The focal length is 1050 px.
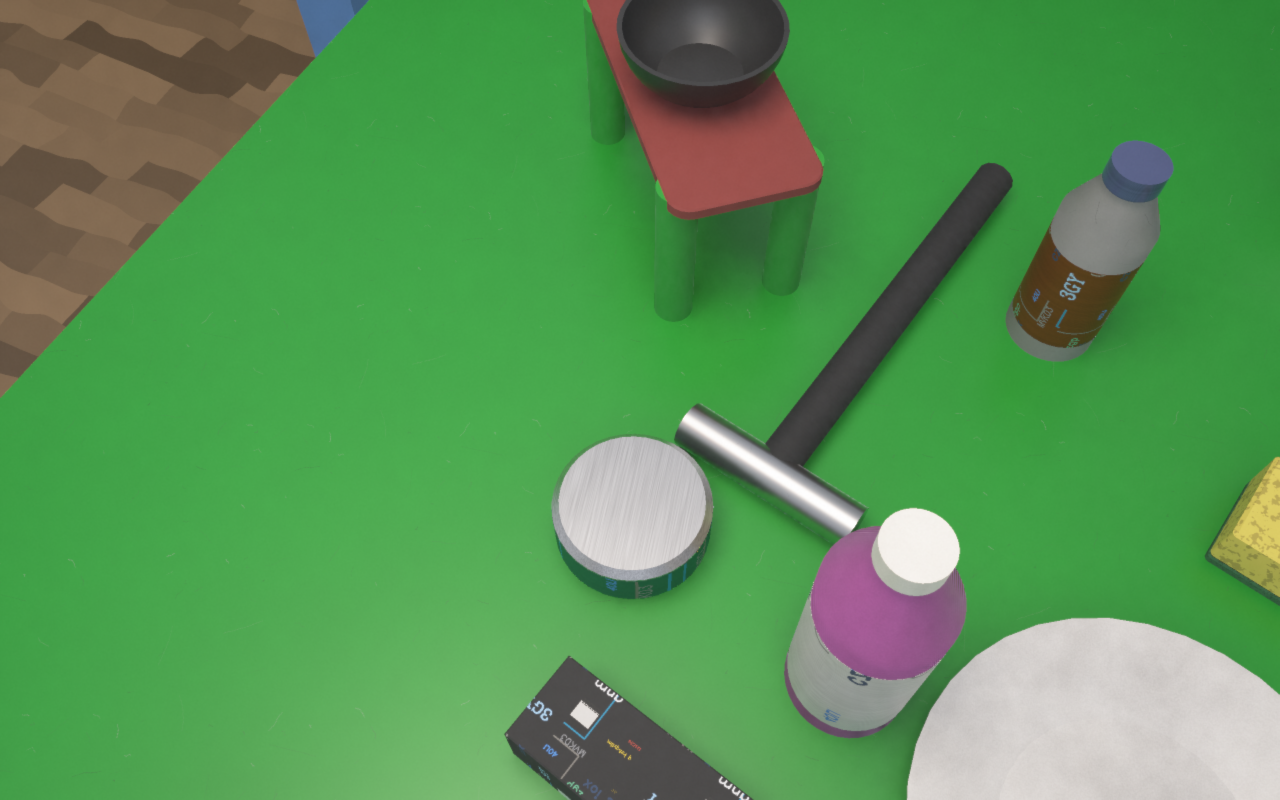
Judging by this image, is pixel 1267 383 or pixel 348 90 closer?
pixel 1267 383

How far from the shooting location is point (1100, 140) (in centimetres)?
72.6

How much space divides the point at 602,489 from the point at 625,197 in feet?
0.778

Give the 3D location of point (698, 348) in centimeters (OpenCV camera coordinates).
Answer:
(3.6, -3.1, 63.8)

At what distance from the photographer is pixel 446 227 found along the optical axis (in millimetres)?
688

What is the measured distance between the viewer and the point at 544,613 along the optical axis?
1.809ft

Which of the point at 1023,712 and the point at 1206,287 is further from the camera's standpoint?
the point at 1206,287

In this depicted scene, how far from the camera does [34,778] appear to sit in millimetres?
510

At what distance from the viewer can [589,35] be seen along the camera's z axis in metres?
0.650

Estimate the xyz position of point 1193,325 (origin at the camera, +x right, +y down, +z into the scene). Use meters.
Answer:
(0.341, -0.046, 0.645)

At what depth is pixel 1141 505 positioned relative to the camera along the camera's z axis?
1.909 feet

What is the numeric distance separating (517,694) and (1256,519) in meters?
0.390

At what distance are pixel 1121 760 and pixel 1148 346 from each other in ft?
0.840

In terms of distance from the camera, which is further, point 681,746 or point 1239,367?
point 1239,367

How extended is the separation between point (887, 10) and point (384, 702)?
2.009 ft

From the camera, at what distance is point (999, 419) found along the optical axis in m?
0.611

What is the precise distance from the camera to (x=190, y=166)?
1895 millimetres
